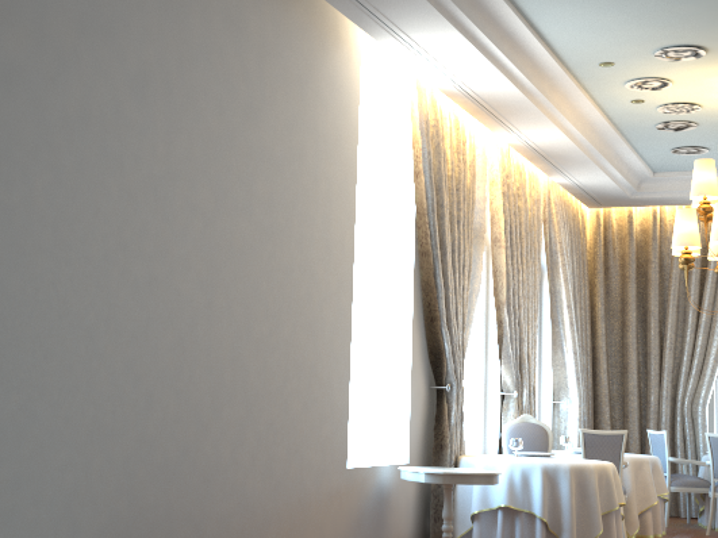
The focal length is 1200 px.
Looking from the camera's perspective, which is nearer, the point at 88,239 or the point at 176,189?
the point at 88,239

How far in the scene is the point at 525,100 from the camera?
36.0ft

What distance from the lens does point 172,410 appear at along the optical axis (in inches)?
270

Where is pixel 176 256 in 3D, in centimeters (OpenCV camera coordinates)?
(-106, -7, 691)

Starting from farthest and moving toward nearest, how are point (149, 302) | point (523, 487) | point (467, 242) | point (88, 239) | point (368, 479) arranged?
point (467, 242) > point (523, 487) > point (368, 479) > point (149, 302) > point (88, 239)

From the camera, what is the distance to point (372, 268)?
10811 mm

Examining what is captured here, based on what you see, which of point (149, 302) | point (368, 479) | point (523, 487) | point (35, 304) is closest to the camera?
point (35, 304)

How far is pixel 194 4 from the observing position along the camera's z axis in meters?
7.12

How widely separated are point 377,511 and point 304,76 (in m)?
3.60

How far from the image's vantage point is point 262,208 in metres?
7.95

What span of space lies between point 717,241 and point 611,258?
588cm

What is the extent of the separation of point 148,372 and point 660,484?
26.2ft

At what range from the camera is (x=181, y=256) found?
6974 millimetres

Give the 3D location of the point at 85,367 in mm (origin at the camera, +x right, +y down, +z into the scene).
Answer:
(-1394, 500, 6084)

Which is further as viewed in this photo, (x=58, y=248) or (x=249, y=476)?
(x=249, y=476)

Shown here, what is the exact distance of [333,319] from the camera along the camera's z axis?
9.01 meters

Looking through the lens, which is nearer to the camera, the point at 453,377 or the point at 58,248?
the point at 58,248

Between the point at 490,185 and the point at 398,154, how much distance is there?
224cm

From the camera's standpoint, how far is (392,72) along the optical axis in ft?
33.6

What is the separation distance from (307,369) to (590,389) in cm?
828

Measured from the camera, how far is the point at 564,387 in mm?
15322

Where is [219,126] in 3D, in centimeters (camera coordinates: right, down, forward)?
(-87, -89, 741)

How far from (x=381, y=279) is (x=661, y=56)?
3088mm
